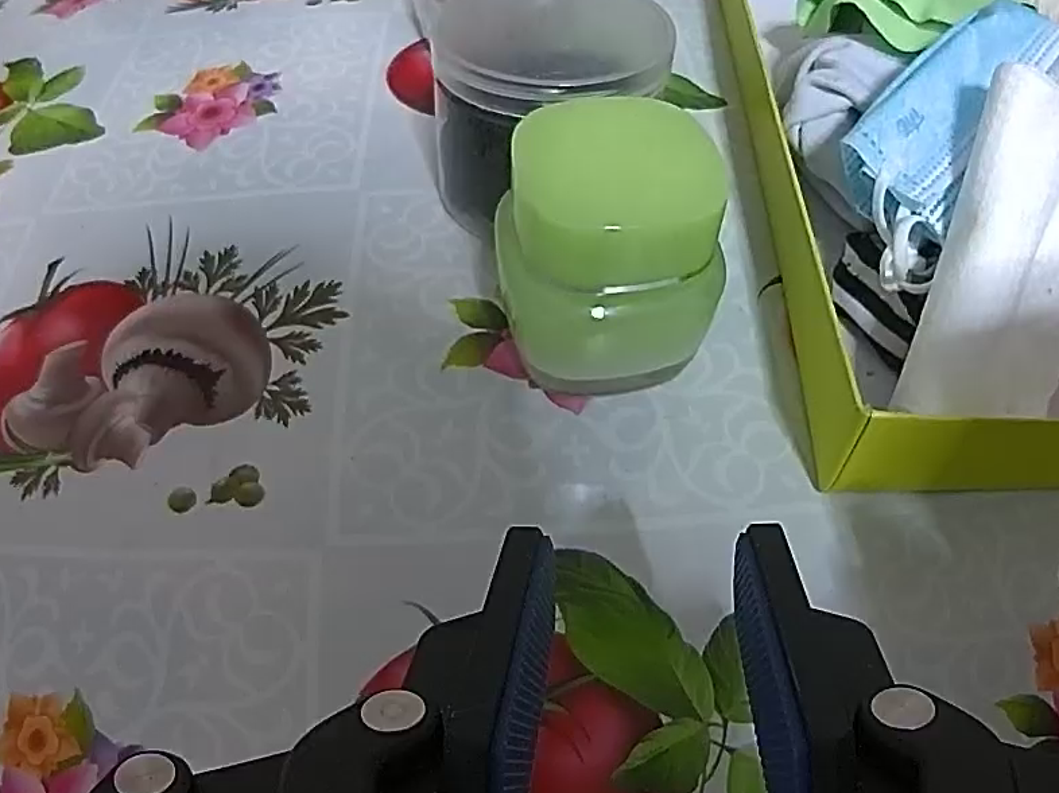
Query: Which way should the blue face mask slide to reach the nearer side edge of the photo, left or right?
Result: Right.
Query: If the blue face mask and the green-lidded jar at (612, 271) swapped places, would the blue face mask end up farther left in the picture?
Result: Yes.
